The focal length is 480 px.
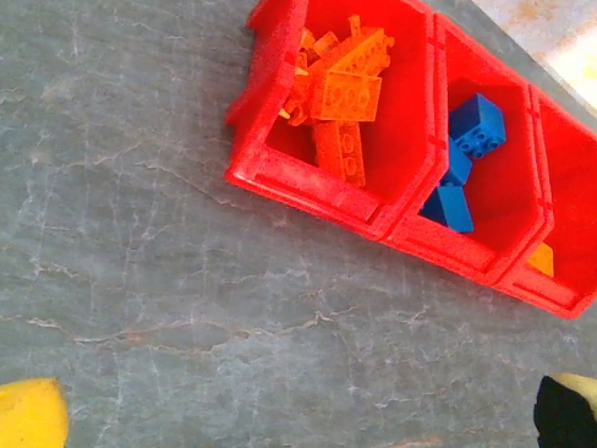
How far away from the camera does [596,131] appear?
27.42 inches

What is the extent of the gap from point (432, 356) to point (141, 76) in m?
0.289

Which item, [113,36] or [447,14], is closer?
[113,36]

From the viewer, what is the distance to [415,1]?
0.360 m

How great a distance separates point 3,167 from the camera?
23.9 cm

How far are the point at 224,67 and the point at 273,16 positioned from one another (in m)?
0.049

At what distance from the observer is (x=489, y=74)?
16.13 inches

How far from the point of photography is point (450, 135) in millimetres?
418

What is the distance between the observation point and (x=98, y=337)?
241 mm

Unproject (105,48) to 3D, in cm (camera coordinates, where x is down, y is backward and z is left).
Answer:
(-10.7, -29.0, 11.8)

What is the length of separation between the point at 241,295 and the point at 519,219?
22.9cm

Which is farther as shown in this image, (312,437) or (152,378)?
(312,437)

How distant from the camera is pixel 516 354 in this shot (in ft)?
1.417

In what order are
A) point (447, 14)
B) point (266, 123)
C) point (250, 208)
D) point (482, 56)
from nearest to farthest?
1. point (266, 123)
2. point (250, 208)
3. point (482, 56)
4. point (447, 14)

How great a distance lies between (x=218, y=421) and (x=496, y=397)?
0.824 feet

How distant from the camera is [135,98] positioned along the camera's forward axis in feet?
0.958

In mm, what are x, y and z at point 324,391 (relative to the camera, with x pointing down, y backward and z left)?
(107, -308, -17)

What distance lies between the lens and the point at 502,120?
417mm

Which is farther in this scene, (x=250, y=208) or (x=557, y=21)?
(x=557, y=21)

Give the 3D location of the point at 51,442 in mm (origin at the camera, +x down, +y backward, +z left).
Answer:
(42, -91, 47)

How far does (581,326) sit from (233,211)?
41.3cm

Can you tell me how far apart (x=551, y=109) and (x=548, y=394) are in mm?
415

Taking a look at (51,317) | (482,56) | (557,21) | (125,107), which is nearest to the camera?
(51,317)
